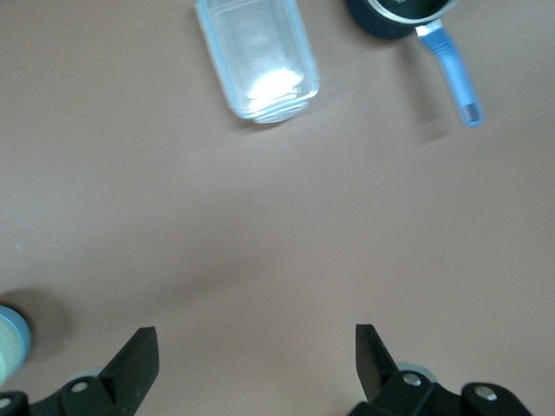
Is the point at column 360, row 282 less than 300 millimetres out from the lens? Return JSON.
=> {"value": false}
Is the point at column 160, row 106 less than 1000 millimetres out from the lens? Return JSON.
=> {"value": true}
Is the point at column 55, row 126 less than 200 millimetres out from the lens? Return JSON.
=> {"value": false}
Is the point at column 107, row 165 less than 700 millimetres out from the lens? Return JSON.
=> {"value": true}
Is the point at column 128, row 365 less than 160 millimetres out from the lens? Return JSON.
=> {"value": true}
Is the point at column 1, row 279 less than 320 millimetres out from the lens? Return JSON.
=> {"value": false}
